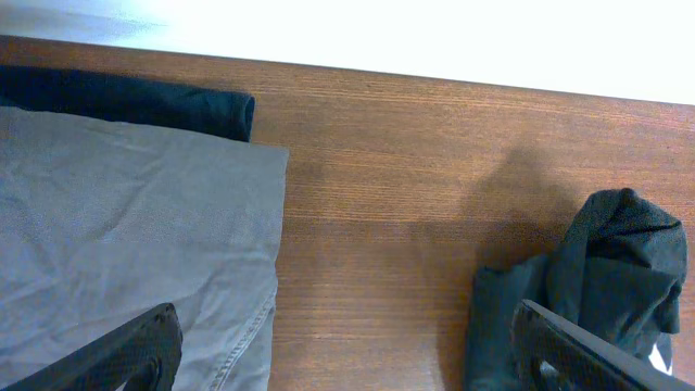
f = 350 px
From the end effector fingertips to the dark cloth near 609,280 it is 30 cm.
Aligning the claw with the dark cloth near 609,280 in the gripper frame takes 22 cm to the right and 12 cm down.
